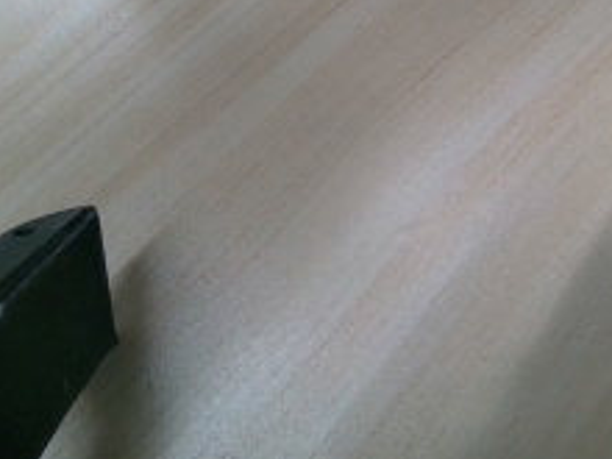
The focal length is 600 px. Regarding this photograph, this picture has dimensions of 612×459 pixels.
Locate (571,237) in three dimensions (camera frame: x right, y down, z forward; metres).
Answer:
(0.046, 0.001, 0.102)

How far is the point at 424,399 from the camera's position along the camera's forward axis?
3.68 inches

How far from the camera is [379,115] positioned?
114 millimetres

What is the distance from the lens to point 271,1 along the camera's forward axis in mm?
126

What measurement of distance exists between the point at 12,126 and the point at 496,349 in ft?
0.319

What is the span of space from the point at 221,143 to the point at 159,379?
0.142 feet

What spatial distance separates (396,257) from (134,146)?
2.08 inches

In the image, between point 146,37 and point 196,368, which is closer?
point 196,368

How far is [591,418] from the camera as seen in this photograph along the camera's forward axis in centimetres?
9.1

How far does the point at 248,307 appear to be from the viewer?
0.101 metres

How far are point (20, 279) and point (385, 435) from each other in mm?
55

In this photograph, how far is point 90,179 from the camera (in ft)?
0.367

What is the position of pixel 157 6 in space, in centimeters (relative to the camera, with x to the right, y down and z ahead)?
(-3.2, -4.7, 12.7)

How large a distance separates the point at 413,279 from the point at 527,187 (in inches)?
1.08

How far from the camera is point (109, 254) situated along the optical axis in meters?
0.106

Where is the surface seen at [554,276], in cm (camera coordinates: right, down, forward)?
(4.2, 0.8, 10.0)

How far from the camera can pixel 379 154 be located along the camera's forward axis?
110mm

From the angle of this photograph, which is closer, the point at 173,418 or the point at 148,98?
the point at 173,418

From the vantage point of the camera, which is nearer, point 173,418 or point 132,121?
point 173,418

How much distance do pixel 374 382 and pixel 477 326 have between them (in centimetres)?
1.9

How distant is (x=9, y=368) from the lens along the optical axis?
0.226 feet
